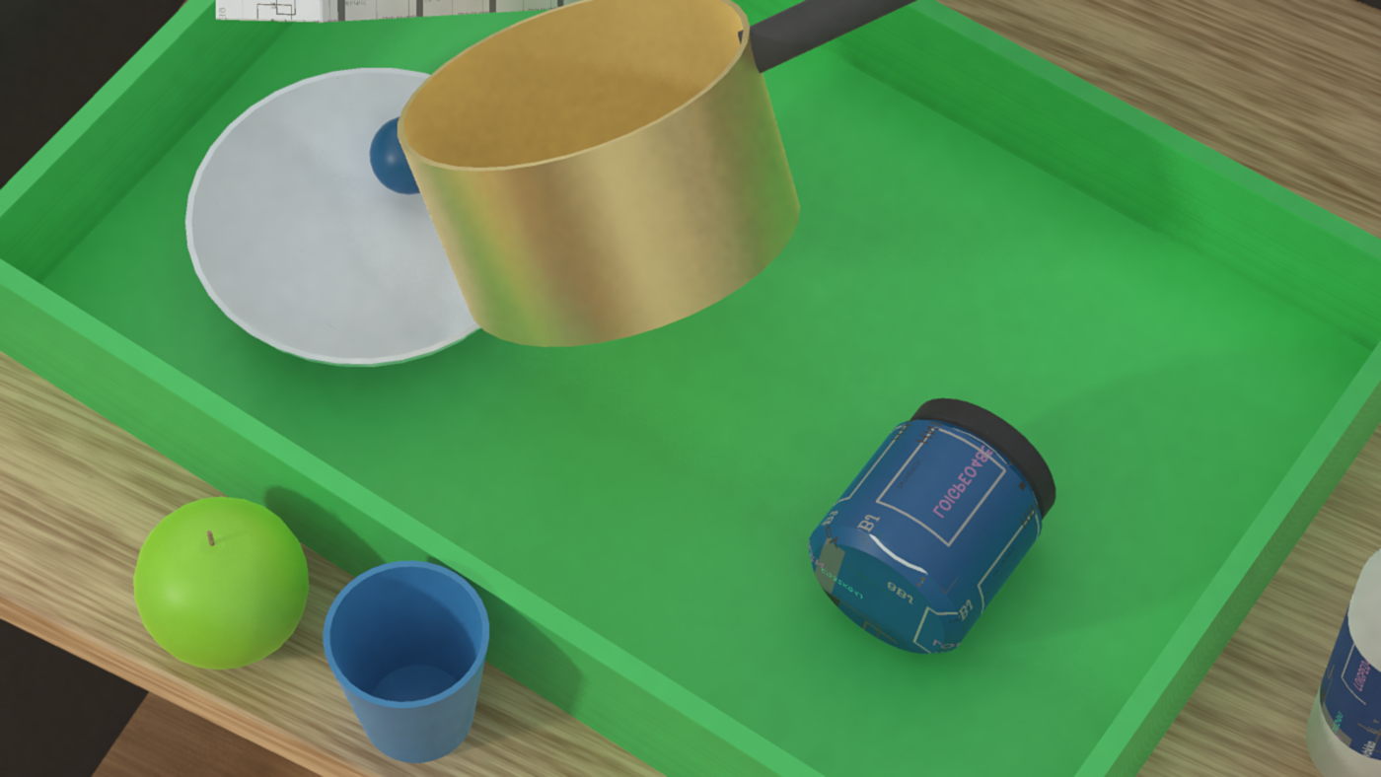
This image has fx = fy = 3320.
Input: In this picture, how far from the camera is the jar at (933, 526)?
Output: ~1.50 meters.
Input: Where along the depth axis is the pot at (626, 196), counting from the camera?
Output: ~1.47 meters.
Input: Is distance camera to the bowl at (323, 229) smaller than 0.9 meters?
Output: Nope.
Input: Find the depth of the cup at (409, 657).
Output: ~1.55 meters.
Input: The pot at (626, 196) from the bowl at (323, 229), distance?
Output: ~0.26 meters.
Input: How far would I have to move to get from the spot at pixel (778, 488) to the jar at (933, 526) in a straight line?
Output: ~0.13 meters.
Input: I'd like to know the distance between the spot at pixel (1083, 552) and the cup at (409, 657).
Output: ~0.32 meters.
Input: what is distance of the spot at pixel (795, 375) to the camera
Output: ~1.64 meters.
